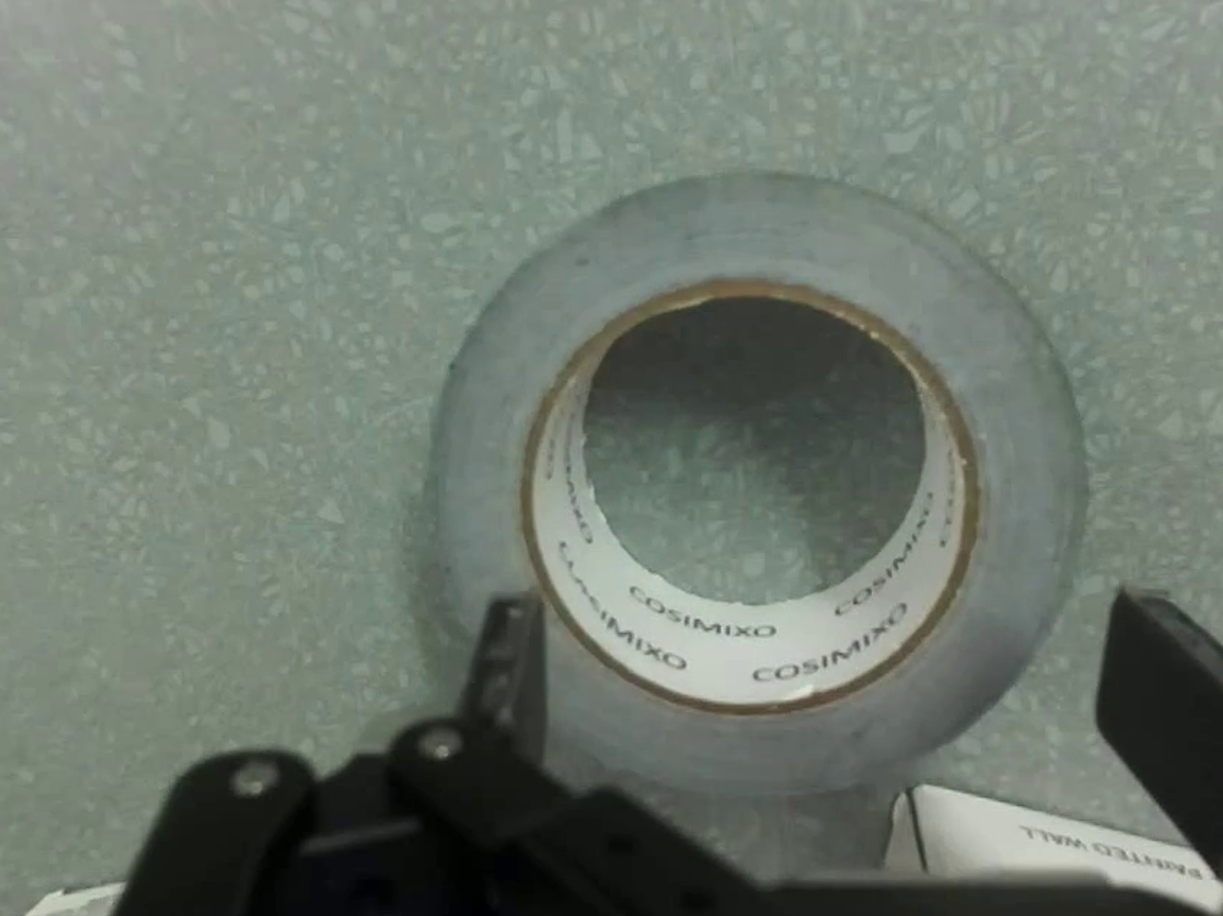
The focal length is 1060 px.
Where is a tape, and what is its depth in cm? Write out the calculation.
Position in the image: (742, 698)
Opposite edges: (431, 484), (1084, 484)
Apparent size = 1084 - 431 = 653 px
Physical size ≈ 11.6 cm
Distance = focal length * physical size / apparent size = 1060 * 11.6 / 653 = 18.8 cm
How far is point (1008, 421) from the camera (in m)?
0.18
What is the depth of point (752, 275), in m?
0.18
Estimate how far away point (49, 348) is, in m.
0.26
